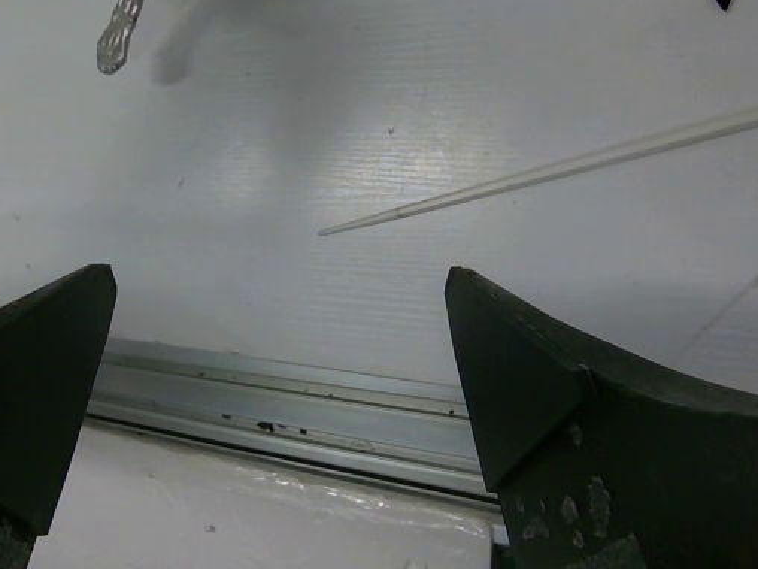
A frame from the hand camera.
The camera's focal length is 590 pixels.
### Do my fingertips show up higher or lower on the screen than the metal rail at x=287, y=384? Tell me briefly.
The fingertips are higher in the camera image.

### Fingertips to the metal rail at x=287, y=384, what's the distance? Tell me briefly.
23.0cm from the fingertips.

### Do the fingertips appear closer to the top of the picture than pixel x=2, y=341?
Yes.

